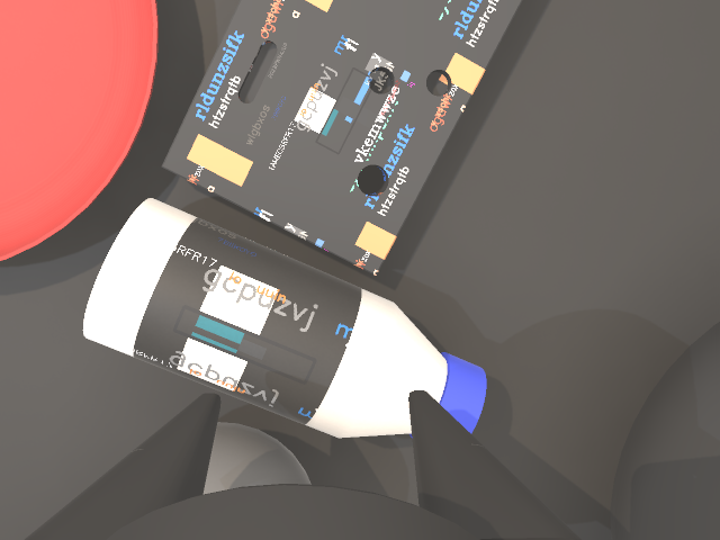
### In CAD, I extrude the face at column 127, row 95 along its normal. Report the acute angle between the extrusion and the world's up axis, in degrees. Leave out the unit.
31

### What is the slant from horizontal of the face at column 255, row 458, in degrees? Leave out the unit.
77

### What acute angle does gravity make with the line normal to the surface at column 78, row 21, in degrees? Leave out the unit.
0

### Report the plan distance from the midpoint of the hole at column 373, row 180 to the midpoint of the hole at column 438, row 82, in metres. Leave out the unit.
0.04

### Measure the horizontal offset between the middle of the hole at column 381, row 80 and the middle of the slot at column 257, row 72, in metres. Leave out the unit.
0.04

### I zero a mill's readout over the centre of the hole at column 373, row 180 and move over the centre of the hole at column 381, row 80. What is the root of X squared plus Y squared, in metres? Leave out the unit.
0.03

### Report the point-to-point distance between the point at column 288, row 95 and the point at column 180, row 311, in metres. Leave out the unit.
0.07

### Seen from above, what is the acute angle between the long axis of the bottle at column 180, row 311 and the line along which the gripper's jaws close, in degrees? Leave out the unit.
25

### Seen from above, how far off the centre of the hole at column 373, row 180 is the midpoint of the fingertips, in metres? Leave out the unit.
0.06

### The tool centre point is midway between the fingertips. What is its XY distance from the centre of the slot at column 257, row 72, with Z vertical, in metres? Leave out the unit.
0.09

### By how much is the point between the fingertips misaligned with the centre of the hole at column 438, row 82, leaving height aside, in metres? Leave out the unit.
0.09

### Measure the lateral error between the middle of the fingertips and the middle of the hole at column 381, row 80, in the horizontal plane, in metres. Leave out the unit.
0.09

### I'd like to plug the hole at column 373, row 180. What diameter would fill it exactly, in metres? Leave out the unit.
0.01

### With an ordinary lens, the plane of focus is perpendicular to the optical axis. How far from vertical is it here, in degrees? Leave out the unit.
79

